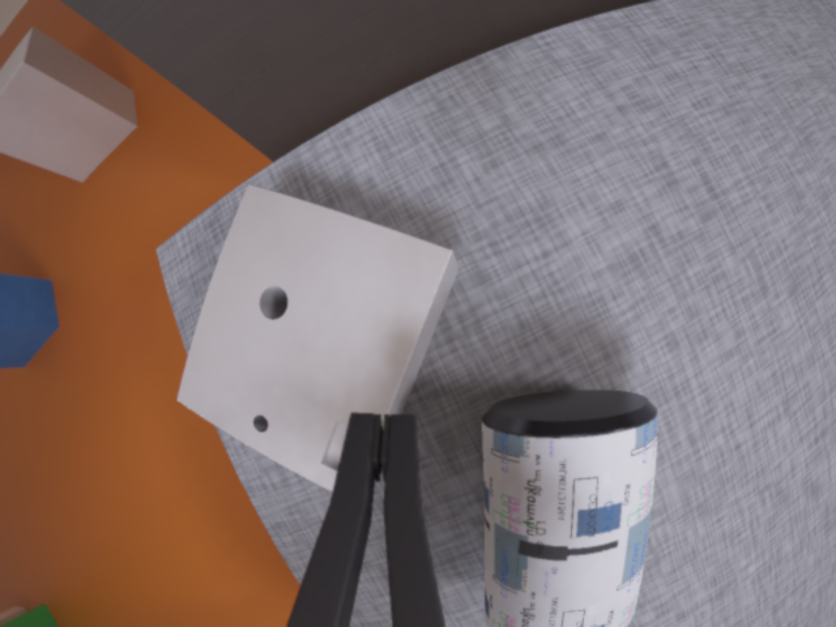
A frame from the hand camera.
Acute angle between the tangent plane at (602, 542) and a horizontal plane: 9 degrees
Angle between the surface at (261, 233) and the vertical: 90 degrees
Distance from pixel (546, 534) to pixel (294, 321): 0.131 meters
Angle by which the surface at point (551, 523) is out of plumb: 69 degrees
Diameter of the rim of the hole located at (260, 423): 0.008 meters
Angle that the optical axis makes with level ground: 81 degrees
